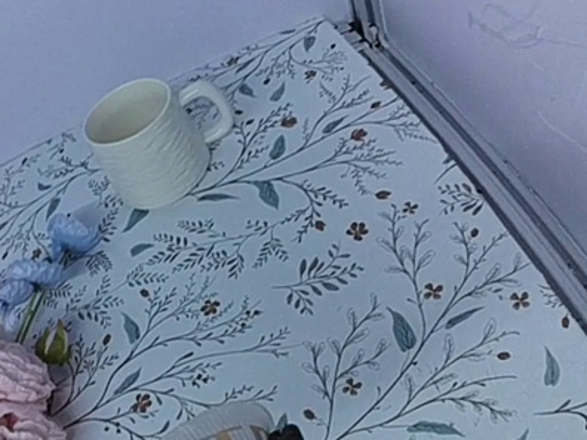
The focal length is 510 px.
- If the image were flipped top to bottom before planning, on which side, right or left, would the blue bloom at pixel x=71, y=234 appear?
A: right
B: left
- B: left
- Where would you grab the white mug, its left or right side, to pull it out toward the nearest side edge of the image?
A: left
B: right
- A: left
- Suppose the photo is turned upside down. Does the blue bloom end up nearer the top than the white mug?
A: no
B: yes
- B: yes
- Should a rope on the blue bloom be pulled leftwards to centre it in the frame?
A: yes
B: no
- B: no
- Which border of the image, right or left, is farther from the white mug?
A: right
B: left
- A: right
